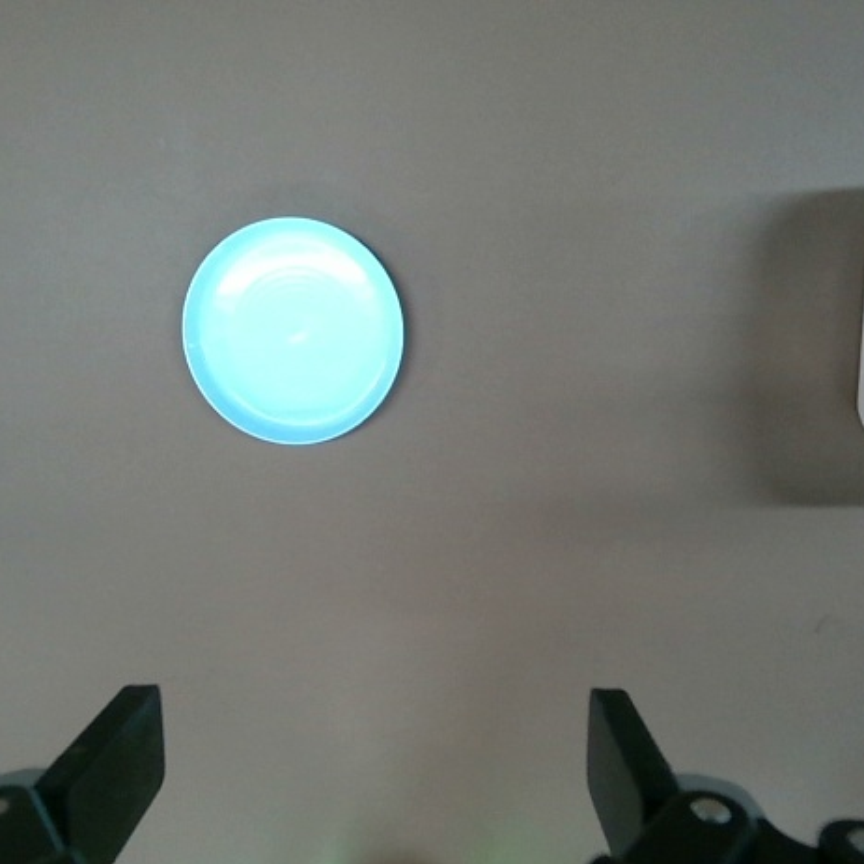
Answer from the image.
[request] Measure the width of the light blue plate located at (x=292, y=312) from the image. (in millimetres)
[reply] 183 millimetres.
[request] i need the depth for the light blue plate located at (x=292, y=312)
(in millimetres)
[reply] 603 millimetres.
